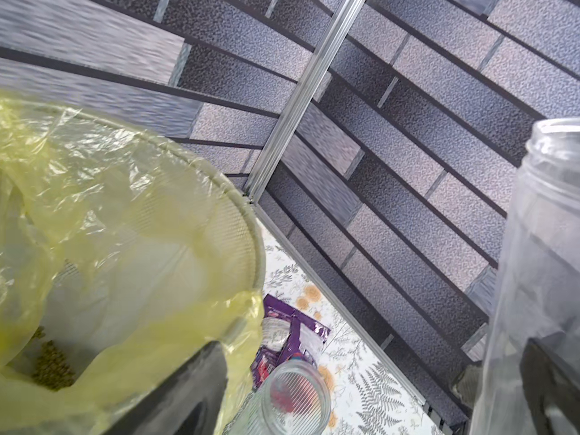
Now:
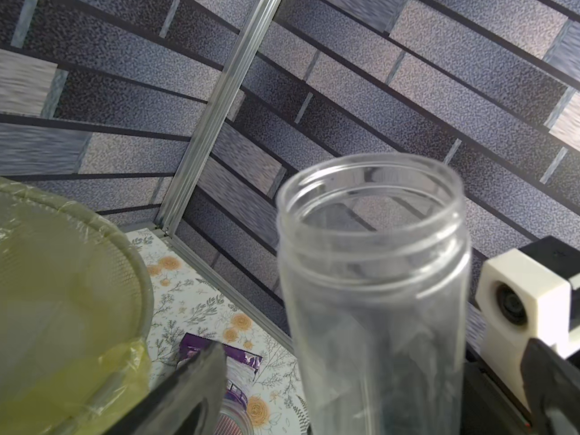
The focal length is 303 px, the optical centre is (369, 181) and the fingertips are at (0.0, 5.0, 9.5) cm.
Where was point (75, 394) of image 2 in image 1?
[210, 330]
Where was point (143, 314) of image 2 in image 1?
[257, 268]
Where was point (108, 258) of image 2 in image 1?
[225, 213]
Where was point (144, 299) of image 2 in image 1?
[258, 254]
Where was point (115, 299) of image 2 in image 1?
[231, 251]
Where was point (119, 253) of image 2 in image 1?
[235, 210]
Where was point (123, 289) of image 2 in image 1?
[238, 242]
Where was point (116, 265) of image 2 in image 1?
[232, 220]
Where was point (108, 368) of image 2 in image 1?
[233, 312]
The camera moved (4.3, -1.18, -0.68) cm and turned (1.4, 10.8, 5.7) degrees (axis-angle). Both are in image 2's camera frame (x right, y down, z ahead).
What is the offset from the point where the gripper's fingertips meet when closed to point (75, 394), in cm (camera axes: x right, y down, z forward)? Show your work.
In image 1: (210, 330)
Lens distortion: small
With the camera's turn undone = (210, 330) rotated by (-1.4, -10.8, -5.7) degrees = (144, 379)
Shift in x = 144 - 75 = 69 px
Pixels from centre = 144 - 369 = -225 px
Depth = (focal length * move right - pixels from centre * move ahead) / shift = (303 * 4.3 - (-225) * (-0.68)) / 69 = (1302.9 - 153) / 69 = 1149.9 / 69 = 16.7 cm
Right of the camera: about -16.3 cm
Down from the camera: about 11.1 cm
Offset = (right, down, depth) - fingertips = (-16.3, 11.1, 16.7) - (0.0, 5.0, 9.5) = (-16.3, 6.1, 7.2) cm
Between the fingers? no
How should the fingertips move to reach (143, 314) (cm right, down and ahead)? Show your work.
In image 1: (257, 268)
Lens distortion: small
With the camera's turn undone = (257, 268) rotated by (-1.4, -10.8, -5.7) degrees = (196, 299)
Shift in x = 196 - 143 = 53 px
Pixels from centre = 196 - 369 = -173 px
Depth = (focal length * move right - pixels from centre * move ahead) / shift = (303 * 4.3 - (-173) * (-0.68)) / 53 = (1302.9 - 117.64) / 53 = 1185.26 / 53 = 22.4 cm
Right of the camera: about -16.9 cm
Down from the camera: about 9.2 cm
Offset = (right, down, depth) - fingertips = (-16.9, 9.2, 22.4) - (0.0, 5.0, 9.5) = (-16.9, 4.2, 12.9) cm
Between the fingers? no
